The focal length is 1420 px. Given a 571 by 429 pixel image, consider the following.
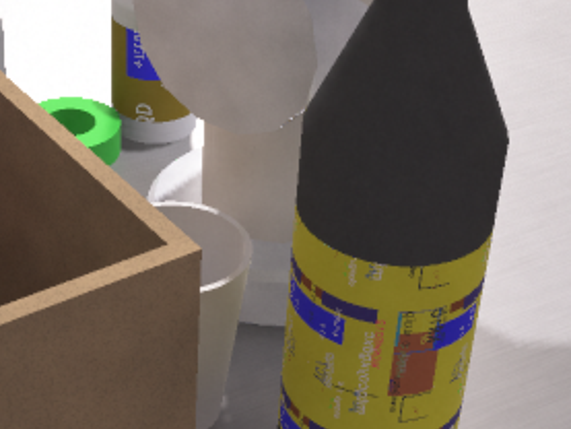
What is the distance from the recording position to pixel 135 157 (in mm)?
847

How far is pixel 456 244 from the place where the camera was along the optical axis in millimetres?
520

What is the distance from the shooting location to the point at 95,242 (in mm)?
535

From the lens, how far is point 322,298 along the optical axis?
0.541 meters

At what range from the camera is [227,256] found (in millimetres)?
643

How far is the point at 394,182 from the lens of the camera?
1.638 feet

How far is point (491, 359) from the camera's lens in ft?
2.342

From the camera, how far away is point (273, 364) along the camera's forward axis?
0.700 metres

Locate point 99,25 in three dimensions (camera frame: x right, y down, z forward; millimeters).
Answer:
(-129, -132, 985)

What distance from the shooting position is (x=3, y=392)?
1.514 feet
